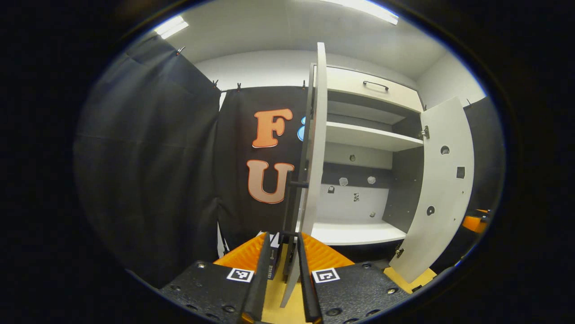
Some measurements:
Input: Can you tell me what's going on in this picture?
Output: A gripper with two fingers is in front of a white cabinet with its doors open, in a space hung with black curtains and decorated with big colourful letters.
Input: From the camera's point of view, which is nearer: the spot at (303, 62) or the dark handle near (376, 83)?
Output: The dark handle near (376, 83).
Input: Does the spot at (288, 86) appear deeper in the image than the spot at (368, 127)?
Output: Yes.
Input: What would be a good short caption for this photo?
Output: Gripper at an open white cabinet
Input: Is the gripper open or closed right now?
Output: It looks partly open, with a narrow gap between its fingers.
